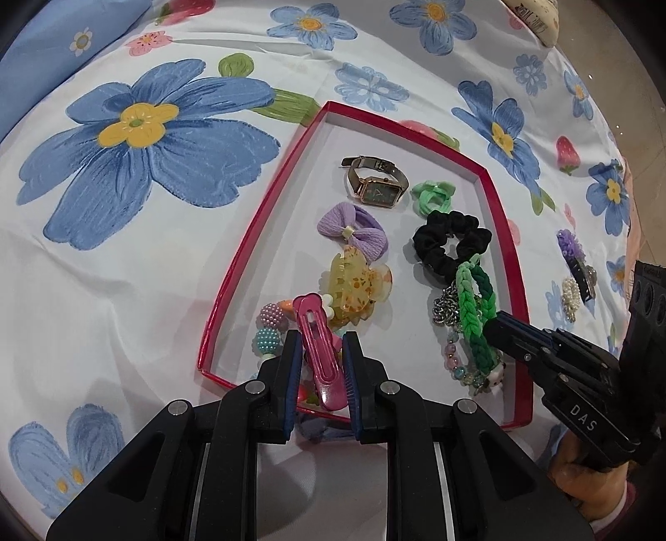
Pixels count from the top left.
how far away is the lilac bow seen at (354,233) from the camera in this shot Estimated at 17.2 cm.
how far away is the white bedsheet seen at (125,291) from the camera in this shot Estimated at 11.1 cm.
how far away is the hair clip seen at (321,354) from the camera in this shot Estimated at 11.9 cm.
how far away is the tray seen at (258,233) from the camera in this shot Estimated at 15.1 cm.
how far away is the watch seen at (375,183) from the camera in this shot Estimated at 19.3 cm.
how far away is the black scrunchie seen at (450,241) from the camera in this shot Estimated at 19.7 cm.
